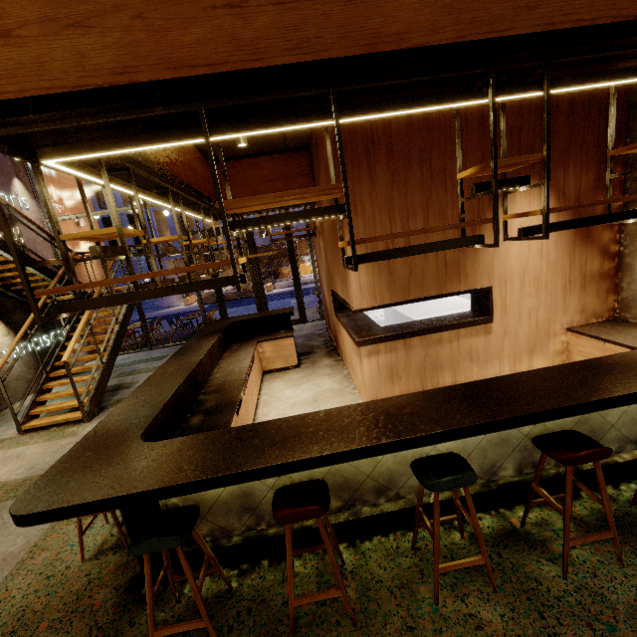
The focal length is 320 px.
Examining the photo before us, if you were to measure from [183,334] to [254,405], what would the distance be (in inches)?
328

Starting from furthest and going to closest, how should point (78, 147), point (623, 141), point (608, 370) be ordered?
point (623, 141), point (608, 370), point (78, 147)

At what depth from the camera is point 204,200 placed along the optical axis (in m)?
5.31

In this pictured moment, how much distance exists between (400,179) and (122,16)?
3204mm

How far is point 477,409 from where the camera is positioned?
245 cm

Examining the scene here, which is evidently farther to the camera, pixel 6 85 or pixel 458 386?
pixel 458 386

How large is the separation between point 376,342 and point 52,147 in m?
3.88

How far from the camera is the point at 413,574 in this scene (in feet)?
8.20

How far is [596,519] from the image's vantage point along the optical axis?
2.71m

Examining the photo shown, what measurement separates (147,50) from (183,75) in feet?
0.76

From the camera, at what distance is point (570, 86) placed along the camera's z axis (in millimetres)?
2434

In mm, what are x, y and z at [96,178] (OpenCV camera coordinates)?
(-1945, -1223, 2785)

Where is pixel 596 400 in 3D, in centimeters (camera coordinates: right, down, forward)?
(203, 60, 233)

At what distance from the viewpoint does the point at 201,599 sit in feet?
7.02

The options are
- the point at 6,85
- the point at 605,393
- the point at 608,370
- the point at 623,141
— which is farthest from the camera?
the point at 623,141

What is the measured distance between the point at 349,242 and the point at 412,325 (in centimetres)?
283

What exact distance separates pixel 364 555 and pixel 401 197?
3989 millimetres

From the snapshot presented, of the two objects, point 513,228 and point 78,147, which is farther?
point 513,228

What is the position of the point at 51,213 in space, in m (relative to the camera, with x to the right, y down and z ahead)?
(-2.11, -0.83, 2.51)

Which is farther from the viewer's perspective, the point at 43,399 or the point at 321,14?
the point at 43,399

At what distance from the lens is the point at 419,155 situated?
13.5 feet

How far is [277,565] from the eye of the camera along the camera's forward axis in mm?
2744

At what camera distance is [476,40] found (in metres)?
2.02
